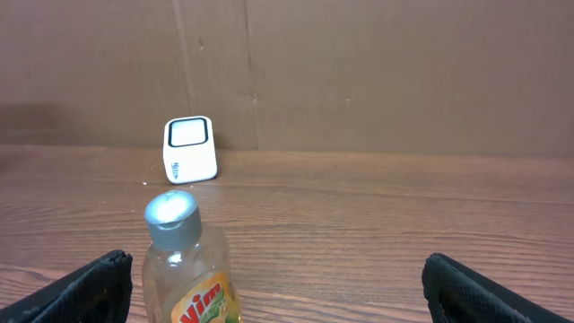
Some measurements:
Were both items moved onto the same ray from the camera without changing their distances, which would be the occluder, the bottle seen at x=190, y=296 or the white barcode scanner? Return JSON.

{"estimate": "the bottle"}

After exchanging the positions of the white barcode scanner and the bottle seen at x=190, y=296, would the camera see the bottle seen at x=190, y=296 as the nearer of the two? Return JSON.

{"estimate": "no"}

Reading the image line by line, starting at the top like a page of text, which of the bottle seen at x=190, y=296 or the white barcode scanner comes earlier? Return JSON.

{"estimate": "the white barcode scanner"}

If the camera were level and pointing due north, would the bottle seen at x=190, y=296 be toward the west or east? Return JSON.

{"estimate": "west"}

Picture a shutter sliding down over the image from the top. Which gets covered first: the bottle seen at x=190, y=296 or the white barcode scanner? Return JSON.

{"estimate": "the white barcode scanner"}

